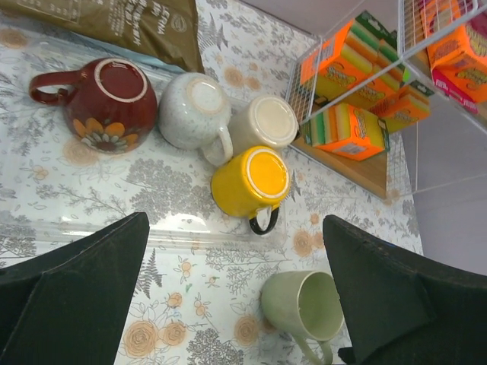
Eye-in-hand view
Shifting the white mug at [266, 123] onto where the yellow mug at [251, 184] is means going, along the camera's axes, 2 cm to the left, 9 cm down and 4 cm back.
Looking at the image, the white mug at [266, 123] is positioned relative to the green mug at [316, 315] in this vertical direction: up.
